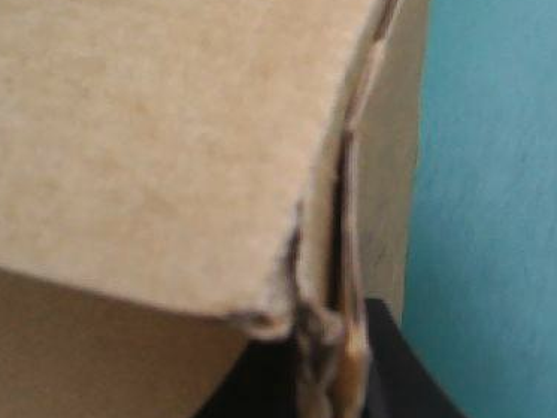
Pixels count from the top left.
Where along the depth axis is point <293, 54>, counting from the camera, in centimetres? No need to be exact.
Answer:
10 cm
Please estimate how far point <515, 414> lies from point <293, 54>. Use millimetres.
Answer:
268 mm
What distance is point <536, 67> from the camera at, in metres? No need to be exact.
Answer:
0.36 m
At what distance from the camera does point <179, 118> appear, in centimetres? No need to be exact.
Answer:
10 cm
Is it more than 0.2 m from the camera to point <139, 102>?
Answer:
No
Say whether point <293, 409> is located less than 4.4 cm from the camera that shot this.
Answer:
No
